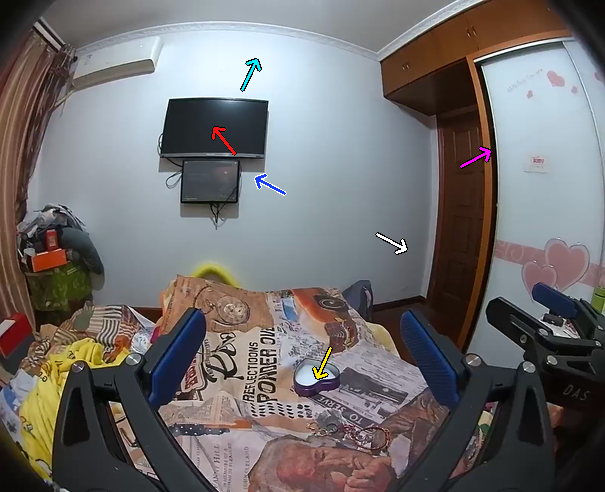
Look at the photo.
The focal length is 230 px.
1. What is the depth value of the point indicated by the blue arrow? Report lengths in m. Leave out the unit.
1.57
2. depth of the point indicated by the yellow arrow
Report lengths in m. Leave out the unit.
0.45
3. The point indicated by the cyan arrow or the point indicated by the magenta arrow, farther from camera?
point indicated by the cyan arrow
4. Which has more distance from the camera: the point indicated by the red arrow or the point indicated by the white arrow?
point indicated by the white arrow
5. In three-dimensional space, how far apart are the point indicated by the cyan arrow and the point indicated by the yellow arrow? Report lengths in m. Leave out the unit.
2.01
